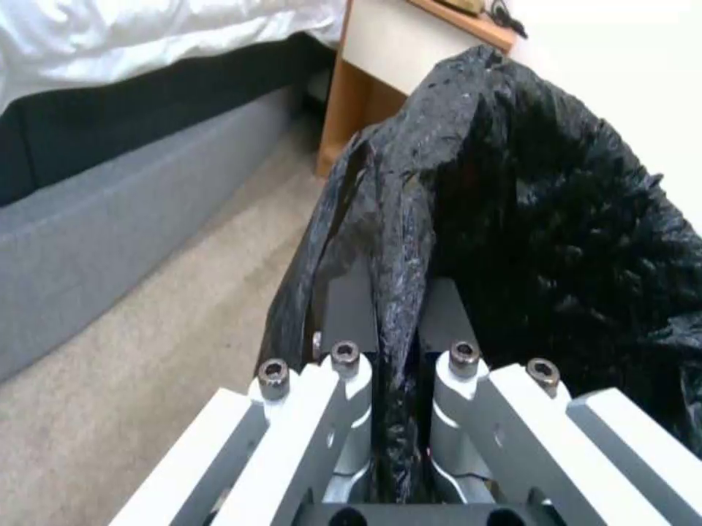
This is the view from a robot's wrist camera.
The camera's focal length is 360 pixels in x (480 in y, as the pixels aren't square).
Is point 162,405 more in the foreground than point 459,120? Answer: No
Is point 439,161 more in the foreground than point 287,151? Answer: Yes
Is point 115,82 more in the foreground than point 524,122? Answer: No
